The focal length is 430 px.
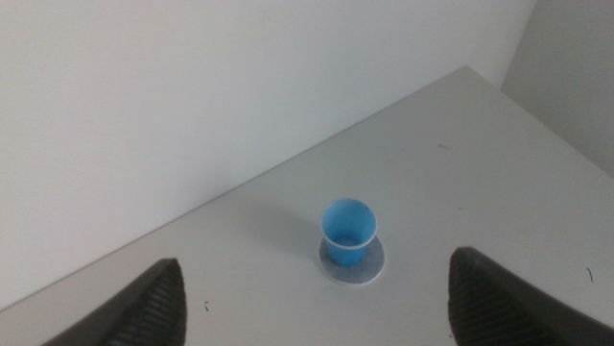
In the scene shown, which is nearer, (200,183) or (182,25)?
(182,25)

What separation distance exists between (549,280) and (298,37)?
44.6cm

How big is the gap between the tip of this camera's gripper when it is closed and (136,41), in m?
0.375

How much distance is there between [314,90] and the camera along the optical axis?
0.613m

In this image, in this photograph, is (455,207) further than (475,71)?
No

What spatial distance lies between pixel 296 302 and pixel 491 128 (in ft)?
1.435

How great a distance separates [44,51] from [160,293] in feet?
1.181

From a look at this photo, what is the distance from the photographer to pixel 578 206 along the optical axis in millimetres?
632

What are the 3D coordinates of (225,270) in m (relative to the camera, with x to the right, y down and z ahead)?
(-0.116, 0.129, 0.589)

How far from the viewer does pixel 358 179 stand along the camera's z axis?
2.221ft

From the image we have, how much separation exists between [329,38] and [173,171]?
10.43 inches

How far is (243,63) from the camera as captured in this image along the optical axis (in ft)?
1.662

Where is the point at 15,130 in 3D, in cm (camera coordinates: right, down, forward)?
(-27.5, -4.2, 40.5)

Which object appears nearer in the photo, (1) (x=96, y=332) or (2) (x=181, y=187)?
(1) (x=96, y=332)

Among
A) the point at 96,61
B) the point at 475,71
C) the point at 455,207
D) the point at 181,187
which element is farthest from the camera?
the point at 475,71

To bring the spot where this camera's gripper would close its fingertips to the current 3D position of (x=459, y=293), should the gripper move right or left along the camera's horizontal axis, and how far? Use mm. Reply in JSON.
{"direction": "right", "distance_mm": 34}

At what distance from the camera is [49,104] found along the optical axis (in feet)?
1.335

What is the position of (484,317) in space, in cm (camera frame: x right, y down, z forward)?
(3.9, 3.2, 9.9)

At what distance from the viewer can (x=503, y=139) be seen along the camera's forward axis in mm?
714

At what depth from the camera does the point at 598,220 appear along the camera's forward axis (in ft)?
2.021

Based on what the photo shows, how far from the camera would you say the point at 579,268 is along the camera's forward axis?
57.4cm

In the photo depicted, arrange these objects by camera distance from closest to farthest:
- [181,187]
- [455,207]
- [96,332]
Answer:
1. [96,332]
2. [181,187]
3. [455,207]

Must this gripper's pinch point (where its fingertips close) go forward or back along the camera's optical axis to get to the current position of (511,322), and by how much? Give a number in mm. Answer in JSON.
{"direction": "back", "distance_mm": 32}

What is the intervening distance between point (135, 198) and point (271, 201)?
192mm

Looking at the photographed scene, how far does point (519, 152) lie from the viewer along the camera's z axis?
69.8 centimetres

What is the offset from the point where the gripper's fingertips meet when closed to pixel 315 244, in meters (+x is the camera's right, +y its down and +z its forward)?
(0.001, 0.068, 0.488)

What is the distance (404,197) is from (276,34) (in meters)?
0.305
